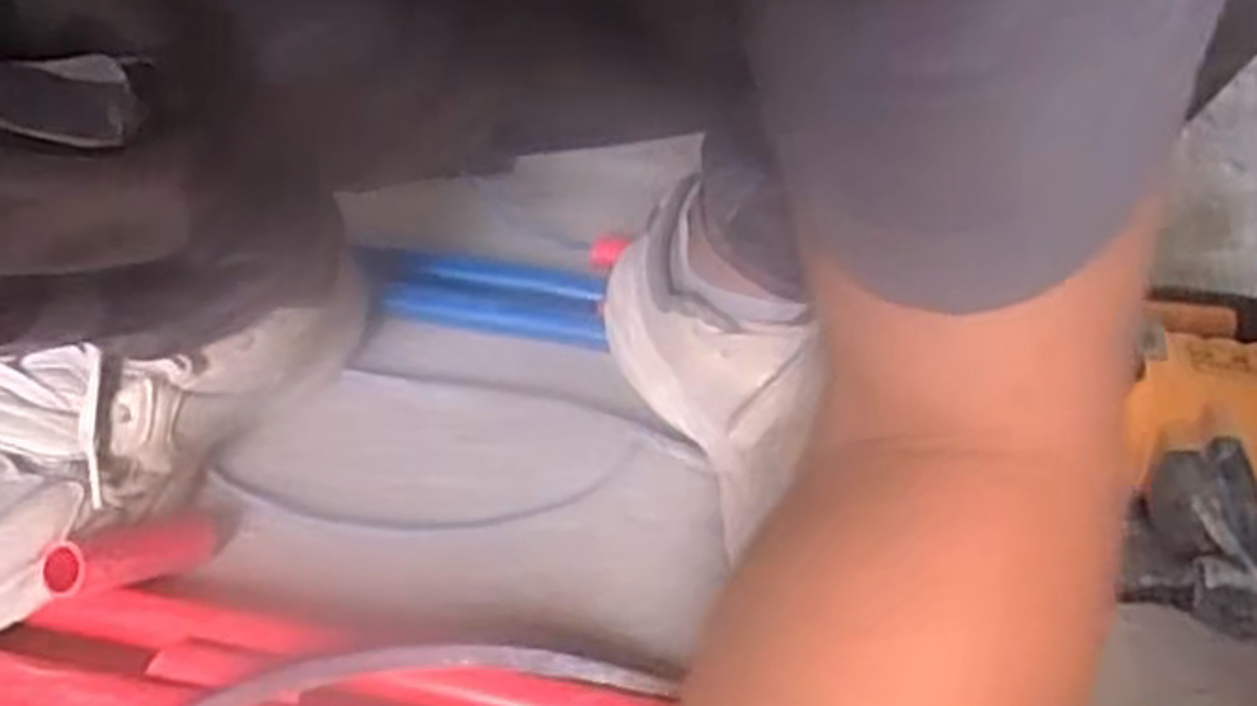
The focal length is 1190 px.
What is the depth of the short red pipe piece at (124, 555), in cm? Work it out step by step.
Edge pixels: (42, 572), (230, 530)
Real span ≈ 7.4 cm
Span in the image = √((230 − 42)² + (572 − 530)²) = 193 px
Distance from the camera = focal length × real span / span in the image = 1190 × 7.4 / 193 = 45.6 cm
